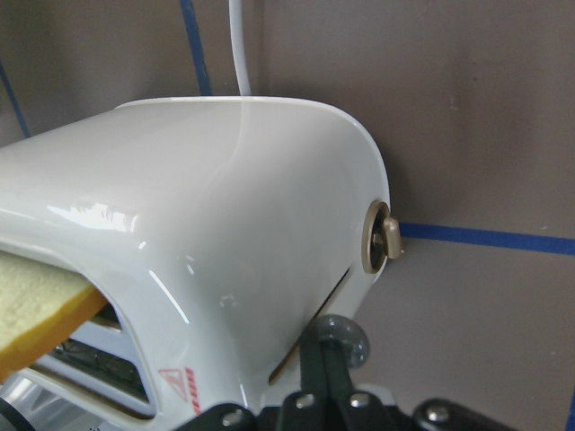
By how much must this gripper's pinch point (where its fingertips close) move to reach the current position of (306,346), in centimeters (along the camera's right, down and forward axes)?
(-0.6, -1.1, -0.8)

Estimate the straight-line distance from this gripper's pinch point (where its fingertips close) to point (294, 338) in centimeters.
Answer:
1.5

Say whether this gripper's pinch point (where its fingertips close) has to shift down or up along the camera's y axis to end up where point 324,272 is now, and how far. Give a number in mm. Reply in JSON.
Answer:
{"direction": "up", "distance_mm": 34}

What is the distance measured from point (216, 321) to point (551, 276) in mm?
196

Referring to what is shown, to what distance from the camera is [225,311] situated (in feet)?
0.45

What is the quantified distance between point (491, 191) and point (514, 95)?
0.05m

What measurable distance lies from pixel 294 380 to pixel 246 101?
16.2 cm

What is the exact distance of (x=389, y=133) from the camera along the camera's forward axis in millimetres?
240

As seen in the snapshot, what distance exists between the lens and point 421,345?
0.977ft

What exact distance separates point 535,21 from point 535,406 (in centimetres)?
23.9

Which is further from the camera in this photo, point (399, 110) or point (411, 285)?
point (411, 285)

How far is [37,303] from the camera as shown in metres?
0.17

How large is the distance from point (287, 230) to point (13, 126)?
15.55 inches

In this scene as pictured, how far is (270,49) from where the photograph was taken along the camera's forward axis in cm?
25.1

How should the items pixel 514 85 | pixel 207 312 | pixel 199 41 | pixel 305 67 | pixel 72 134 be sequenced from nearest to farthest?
pixel 207 312 < pixel 514 85 < pixel 72 134 < pixel 305 67 < pixel 199 41

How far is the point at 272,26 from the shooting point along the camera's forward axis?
245 millimetres

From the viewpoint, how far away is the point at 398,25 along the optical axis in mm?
213

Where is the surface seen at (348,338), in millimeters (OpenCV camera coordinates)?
(21, 48, 157)

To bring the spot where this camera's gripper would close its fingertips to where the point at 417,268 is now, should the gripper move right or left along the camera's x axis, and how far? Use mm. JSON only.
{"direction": "right", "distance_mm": 70}

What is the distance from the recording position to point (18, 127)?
0.42 meters

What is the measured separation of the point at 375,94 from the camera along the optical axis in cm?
23.4

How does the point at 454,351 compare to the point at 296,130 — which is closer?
the point at 296,130

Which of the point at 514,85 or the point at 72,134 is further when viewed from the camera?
the point at 72,134

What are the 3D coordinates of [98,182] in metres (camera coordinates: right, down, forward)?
(-0.074, -0.012, 0.159)

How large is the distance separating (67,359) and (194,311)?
0.12 meters

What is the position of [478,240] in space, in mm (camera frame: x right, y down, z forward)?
(109, 16, 243)

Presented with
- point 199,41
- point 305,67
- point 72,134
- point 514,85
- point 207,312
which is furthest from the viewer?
point 199,41
